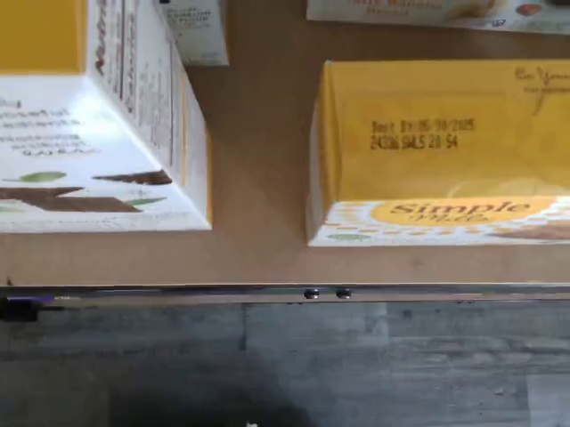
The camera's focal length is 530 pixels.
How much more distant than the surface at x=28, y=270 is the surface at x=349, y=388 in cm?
about 69.7 cm
